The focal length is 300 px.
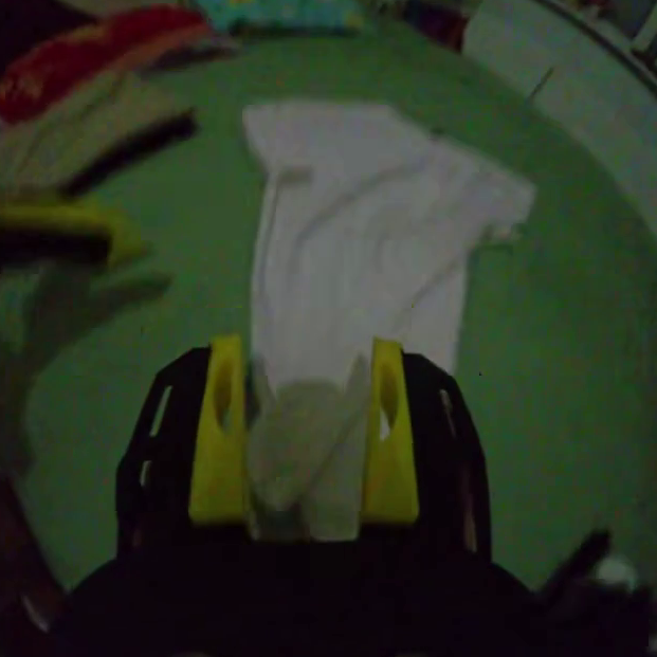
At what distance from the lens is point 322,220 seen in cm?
32.6

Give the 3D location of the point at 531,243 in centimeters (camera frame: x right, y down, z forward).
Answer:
(33.4, -14.4, 41.9)

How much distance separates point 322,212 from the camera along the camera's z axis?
329mm

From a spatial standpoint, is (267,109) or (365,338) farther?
(267,109)

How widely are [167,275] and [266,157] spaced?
0.679ft

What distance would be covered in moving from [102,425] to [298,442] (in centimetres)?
18.4

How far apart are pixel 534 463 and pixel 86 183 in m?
0.681

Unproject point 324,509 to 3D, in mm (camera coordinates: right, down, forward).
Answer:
(-3, 154, 225)

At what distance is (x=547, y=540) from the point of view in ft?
0.813

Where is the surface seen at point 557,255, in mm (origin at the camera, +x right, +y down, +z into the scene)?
(400, -135, 429)

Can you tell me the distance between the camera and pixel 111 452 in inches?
8.17

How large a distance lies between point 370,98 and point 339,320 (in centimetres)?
49.6

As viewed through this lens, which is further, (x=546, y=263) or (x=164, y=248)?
(x=546, y=263)

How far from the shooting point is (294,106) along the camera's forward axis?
1.416 feet

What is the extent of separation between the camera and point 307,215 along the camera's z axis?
327 millimetres

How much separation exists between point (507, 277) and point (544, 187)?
1.161 feet

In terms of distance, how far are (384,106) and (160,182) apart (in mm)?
435

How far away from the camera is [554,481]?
0.278m

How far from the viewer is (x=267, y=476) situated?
227 millimetres

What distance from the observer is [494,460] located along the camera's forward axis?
0.273m

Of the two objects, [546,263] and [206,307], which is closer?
[206,307]
